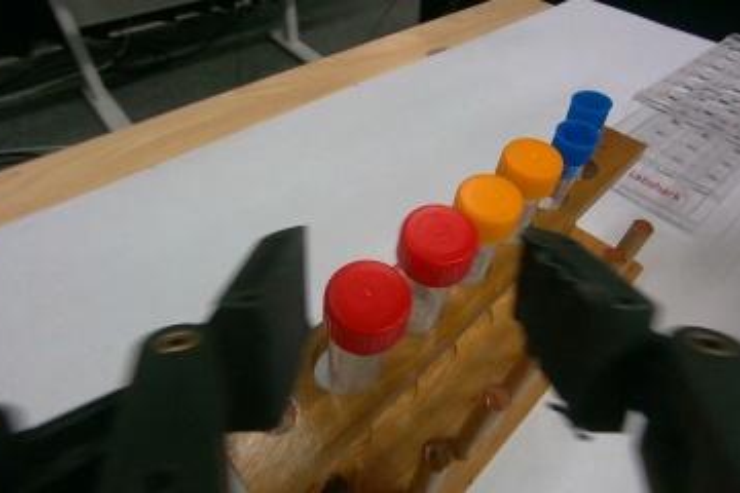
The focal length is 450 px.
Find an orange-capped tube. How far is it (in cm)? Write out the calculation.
Position in the image: (531, 159)
Endpoints: (495, 169), (540, 199)
Apparent size = √((540 − 495)² + (199 − 169)²) = 54 px
Actual size ≈ 1.8 cm
Depth = focal length × actual size / apparent size = 450 × 1.8 / 54 = 15.0 cm
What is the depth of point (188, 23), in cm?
194.7
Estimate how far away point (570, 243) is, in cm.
9.4
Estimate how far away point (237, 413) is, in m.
0.079
